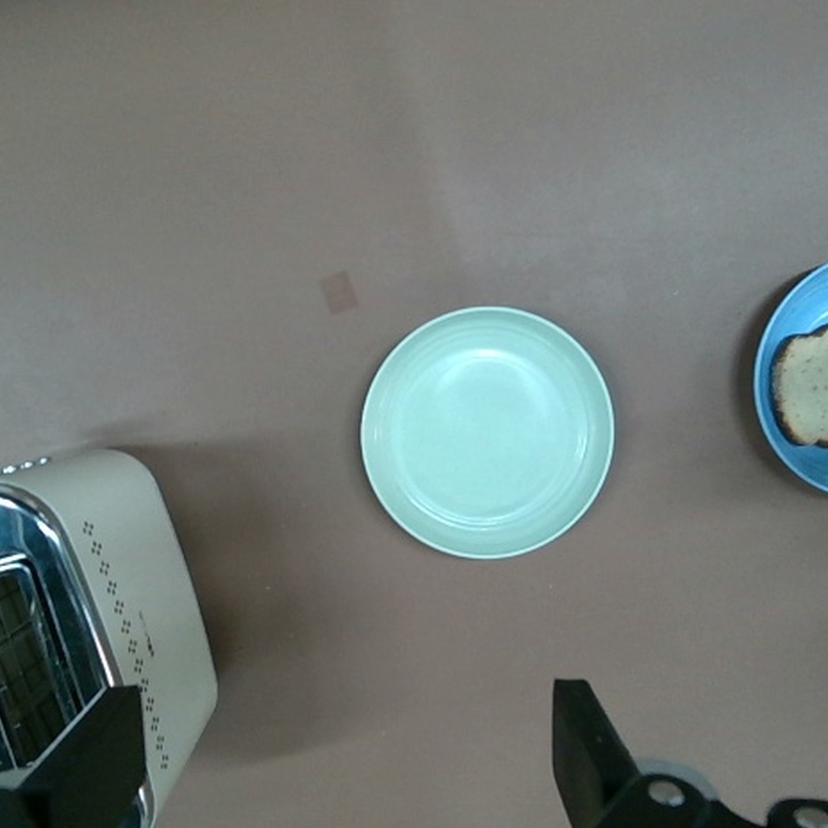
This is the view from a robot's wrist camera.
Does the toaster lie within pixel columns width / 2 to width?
no
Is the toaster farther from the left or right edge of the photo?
right
